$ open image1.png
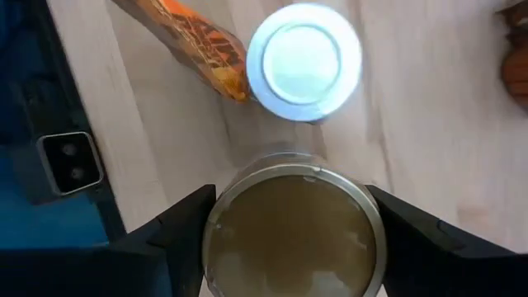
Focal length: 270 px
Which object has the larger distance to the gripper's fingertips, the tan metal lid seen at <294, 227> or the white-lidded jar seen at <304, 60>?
The white-lidded jar
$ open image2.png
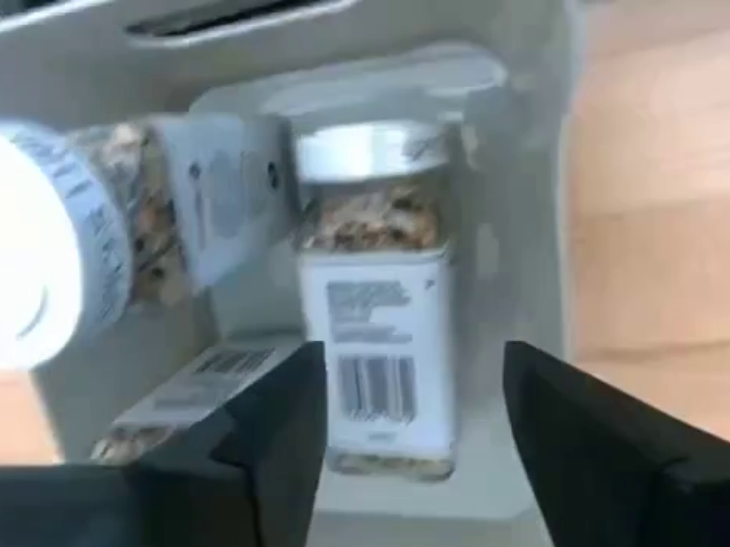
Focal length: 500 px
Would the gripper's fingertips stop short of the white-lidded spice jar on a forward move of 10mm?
Yep
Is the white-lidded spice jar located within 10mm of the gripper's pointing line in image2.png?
Nope
